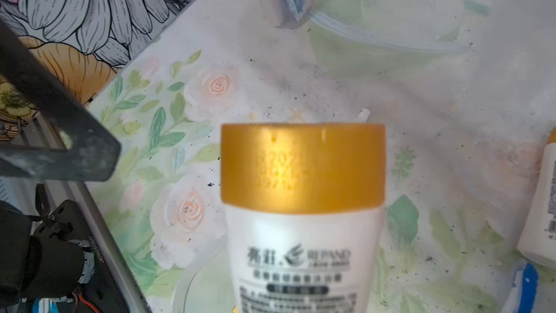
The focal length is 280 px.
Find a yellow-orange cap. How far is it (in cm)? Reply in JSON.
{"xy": [289, 168], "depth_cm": 6.0}
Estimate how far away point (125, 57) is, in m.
0.467
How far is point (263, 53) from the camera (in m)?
0.387
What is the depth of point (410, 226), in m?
0.269
